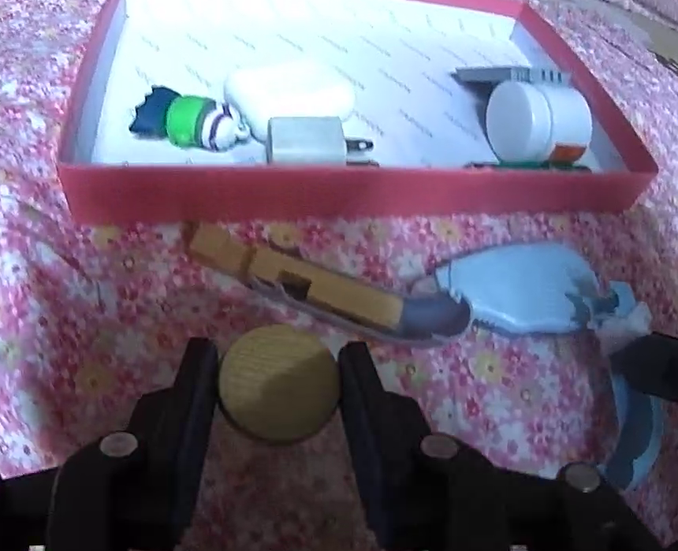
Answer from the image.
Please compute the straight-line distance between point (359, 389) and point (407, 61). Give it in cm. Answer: ~22.4 cm
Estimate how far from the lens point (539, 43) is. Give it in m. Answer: ~0.288 m
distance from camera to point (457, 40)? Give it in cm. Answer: ~29.4 cm
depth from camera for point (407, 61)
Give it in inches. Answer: ~10.4 in
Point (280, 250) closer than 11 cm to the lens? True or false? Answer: false
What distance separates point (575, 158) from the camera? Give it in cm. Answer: ~22.0 cm
